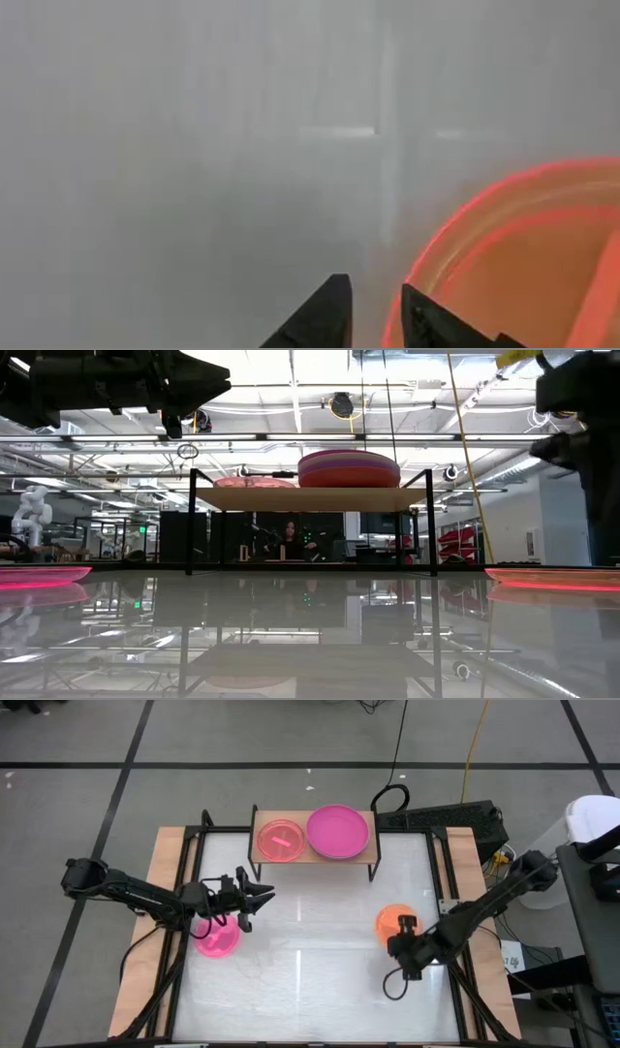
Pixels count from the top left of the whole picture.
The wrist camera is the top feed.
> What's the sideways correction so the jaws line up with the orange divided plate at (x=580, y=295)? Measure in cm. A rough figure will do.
For the fingers to line up with the orange divided plate at (x=580, y=295), the hand should shift 8 centimetres to the right.
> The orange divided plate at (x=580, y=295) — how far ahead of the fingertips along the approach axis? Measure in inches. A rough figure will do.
For the fingertips to be even with the orange divided plate at (x=580, y=295), the arm must advance 2 inches.
